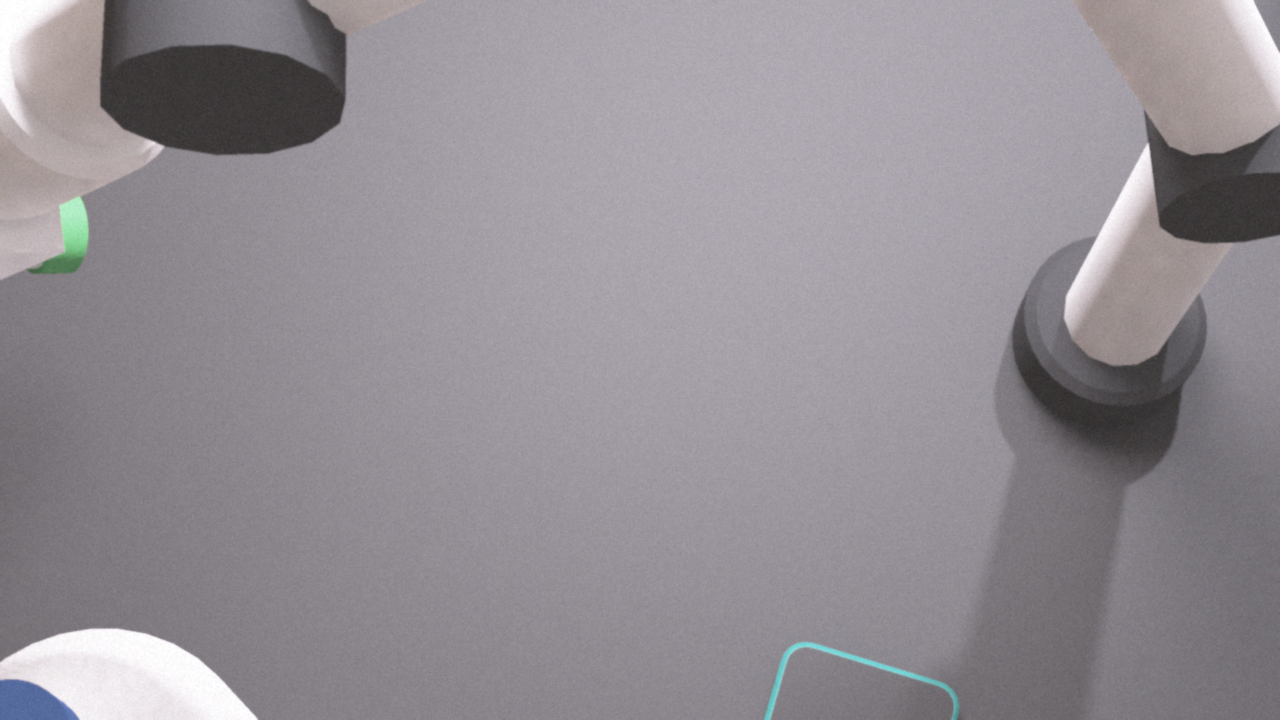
* **camera range to point (782,384):** 82.7 cm
* **sensor-to-point (22,154) distance:** 51.1 cm
* **point-to-point distance point (22,154)–point (294,16):** 10.4 cm
